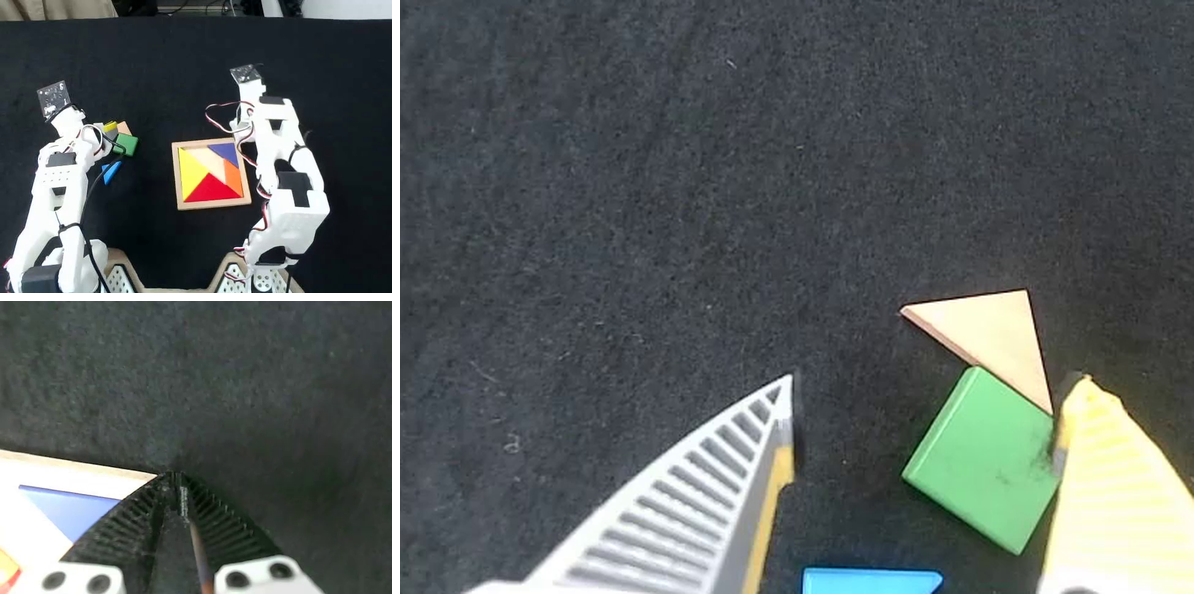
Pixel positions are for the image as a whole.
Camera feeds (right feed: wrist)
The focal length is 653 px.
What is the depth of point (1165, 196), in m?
0.195
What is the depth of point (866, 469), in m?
0.170
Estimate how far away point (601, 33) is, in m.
0.179
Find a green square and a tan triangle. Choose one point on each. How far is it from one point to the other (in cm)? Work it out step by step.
Green square: at (984, 457), depth ≈ 16.5 cm
Tan triangle: at (989, 336), depth ≈ 17.8 cm
Gap in the image plane ≈ 3.0 cm
Depth gap = 17.8 - 16.5 = 1.3 cm
Total distance = √(gap in the image plane² + depth gap²) = √(3.0² + 1.3²) = 3.3 cm
